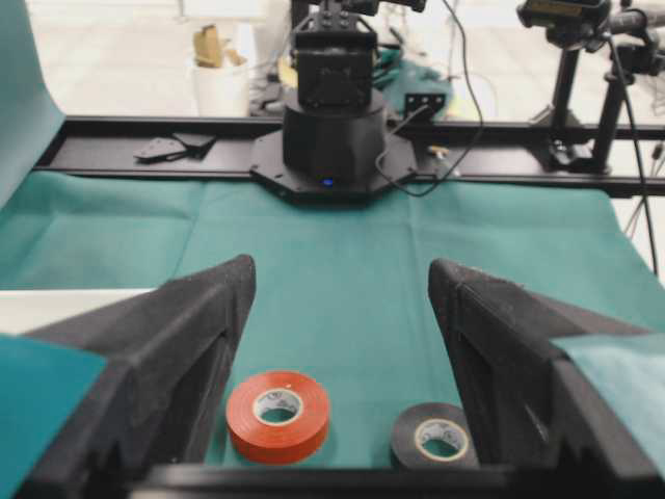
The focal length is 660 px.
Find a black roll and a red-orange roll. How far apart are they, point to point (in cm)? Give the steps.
Black roll: at (408, 442), depth ~ 45.3 cm
Red-orange roll: at (275, 436), depth ~ 45.4 cm
Offset across the image ~ 9.1 cm
Depth offset = 45.4 - 45.3 = 0.1 cm
Distance = sqrt(offset across the image**2 + depth offset**2) = sqrt(9.1**2 + 0.1**2) = 9.1 cm
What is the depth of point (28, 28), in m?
0.803
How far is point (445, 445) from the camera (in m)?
0.470
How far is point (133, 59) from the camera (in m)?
3.308
